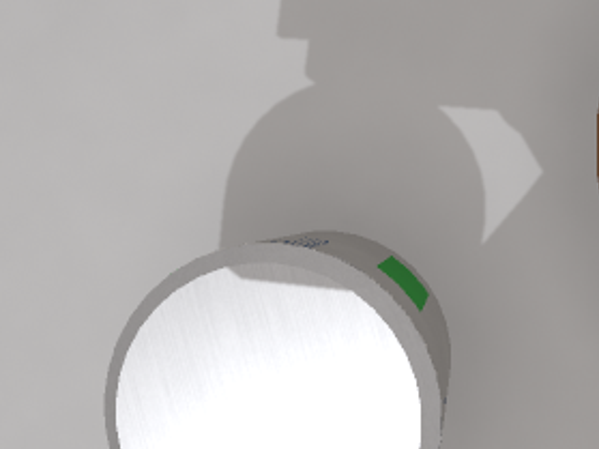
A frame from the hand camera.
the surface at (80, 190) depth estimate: 0.361 meters
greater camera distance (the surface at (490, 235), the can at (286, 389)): The surface at (490, 235)
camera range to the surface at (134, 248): 0.359 meters
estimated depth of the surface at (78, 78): 0.360 meters
